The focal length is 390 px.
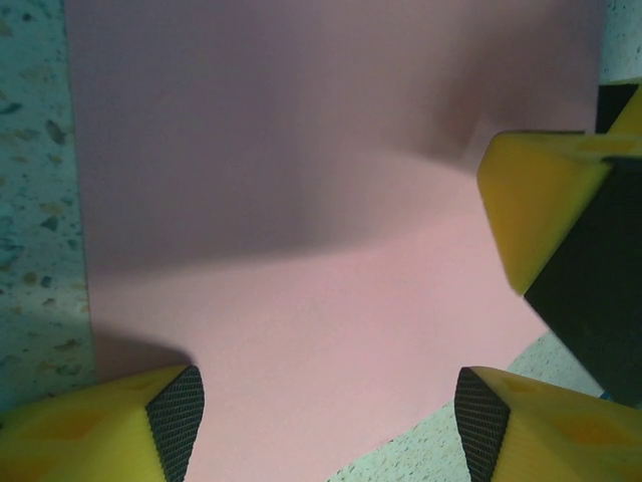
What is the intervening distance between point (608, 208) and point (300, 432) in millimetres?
107

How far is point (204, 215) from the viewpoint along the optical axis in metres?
0.08

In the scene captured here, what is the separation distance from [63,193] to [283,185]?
43 mm

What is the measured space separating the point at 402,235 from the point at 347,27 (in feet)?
0.21

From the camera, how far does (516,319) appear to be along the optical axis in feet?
0.71

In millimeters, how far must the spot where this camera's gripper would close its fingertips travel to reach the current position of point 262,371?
22

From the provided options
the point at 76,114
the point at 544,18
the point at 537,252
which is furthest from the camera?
the point at 544,18

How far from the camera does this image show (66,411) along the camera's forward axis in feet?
0.22

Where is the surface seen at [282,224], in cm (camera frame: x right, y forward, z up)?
(-0.9, 9.4, 0.4)

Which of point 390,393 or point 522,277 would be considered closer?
point 522,277

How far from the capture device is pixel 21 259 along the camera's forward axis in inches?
2.50

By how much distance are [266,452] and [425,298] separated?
7.7cm

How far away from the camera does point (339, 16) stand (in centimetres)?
8.5

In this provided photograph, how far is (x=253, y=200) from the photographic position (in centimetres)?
8.7

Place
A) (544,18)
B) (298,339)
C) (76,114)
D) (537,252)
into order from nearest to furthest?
1. (76,114)
2. (537,252)
3. (298,339)
4. (544,18)

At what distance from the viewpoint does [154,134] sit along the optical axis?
0.07 meters

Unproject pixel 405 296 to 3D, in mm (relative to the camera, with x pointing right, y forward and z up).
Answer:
(30, 139, -20)

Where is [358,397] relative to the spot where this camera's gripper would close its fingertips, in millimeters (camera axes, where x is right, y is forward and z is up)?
(12, 49, -23)

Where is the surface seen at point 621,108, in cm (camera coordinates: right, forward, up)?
(11.7, 15.1, 5.1)

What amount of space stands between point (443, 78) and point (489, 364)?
16.4 centimetres

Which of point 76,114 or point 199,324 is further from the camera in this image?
point 199,324

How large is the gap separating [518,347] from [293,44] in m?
0.23

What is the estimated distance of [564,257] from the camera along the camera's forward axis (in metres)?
0.08

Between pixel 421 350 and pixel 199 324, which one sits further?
pixel 421 350

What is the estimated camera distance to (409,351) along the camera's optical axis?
15.4 cm

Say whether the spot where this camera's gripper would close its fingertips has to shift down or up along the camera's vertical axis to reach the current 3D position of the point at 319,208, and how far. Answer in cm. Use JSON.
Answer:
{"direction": "up", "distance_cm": 4.2}

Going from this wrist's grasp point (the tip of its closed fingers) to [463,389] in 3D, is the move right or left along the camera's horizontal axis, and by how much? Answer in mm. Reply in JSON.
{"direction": "right", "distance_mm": 31}
